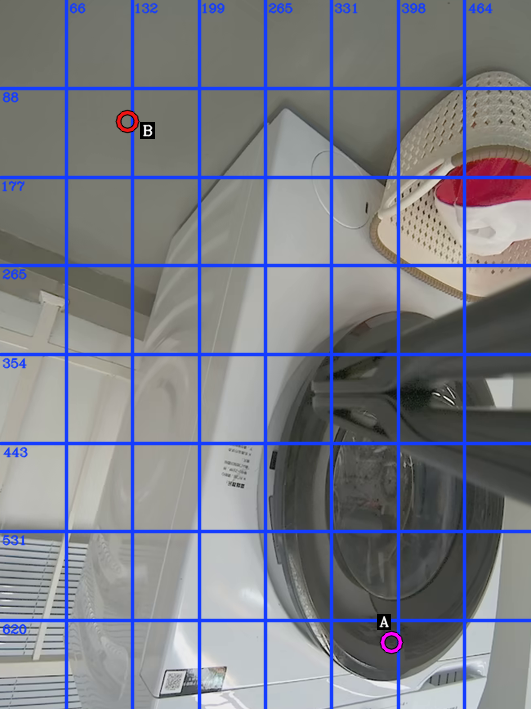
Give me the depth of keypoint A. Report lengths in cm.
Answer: 46
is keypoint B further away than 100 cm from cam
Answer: no
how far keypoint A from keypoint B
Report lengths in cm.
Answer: 84
